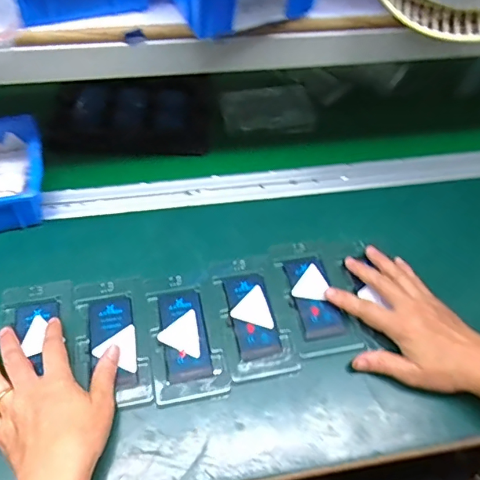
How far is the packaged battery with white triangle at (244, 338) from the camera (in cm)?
48.7
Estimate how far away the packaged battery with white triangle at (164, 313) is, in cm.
47.5
